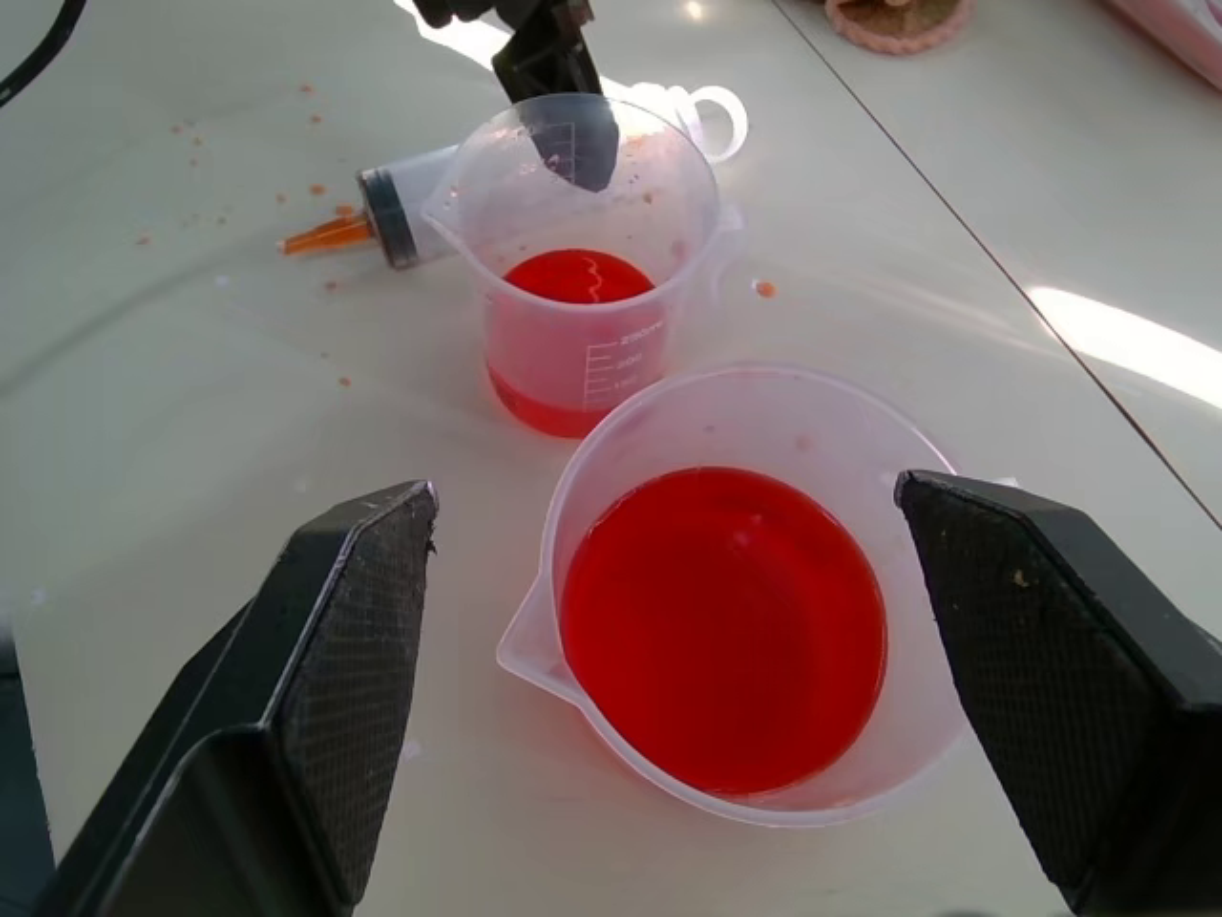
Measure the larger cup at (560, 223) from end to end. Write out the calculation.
Actual size ≈ 9.3 cm
Edge pixels: (486, 125), (665, 361)
Size in the image = sqrt((665 - 486)^2 + (361 - 125)^2) = 296 px
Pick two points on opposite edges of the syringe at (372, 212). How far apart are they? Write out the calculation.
Actual size ≈ 3.2 cm
Edge pixels: (361, 173), (386, 261)
Size in the image = sqrt((386 - 361)^2 + (261 - 173)^2) = 91 px
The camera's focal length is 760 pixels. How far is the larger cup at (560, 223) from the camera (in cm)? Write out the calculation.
Distance from the camera = focal length * actual size / size in the image = 760 * 9.3 / 296 = 23.9 cm
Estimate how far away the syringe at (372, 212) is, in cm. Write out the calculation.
Distance from the camera = focal length * actual size / size in the image = 760 * 3.2 / 91 = 26.7 cm
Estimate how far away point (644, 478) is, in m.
0.204
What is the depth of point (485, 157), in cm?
22.1
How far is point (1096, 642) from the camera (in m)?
0.064
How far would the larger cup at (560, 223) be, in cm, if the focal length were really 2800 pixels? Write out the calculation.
Distance from the camera = focal length * actual size / size in the image = 2800 * 9.3 / 296 = 88.0 cm
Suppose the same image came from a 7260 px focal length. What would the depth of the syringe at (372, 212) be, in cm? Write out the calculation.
Distance from the camera = focal length * actual size / size in the image = 7260 * 3.2 / 91 = 255.3 cm
